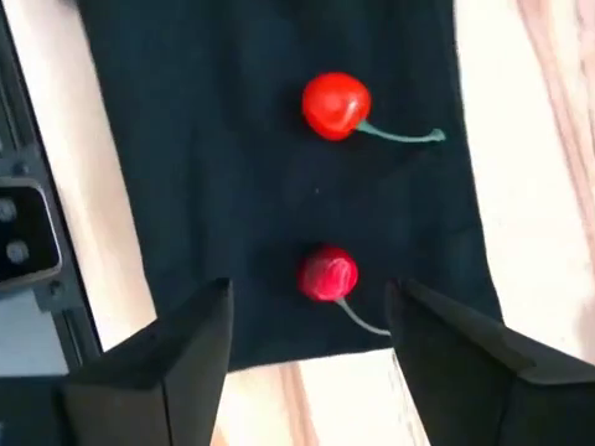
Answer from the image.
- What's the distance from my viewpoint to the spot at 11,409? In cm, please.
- Looks like 3.4 cm.
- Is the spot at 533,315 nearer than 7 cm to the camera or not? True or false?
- False.
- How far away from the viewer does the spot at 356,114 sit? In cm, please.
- 15.1 cm, roughly.
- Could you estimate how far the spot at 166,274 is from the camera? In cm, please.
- I'd estimate 16.9 cm.
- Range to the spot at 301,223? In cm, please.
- The depth is 16.1 cm.
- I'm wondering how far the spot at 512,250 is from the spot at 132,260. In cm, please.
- Estimated: 16.6 cm.
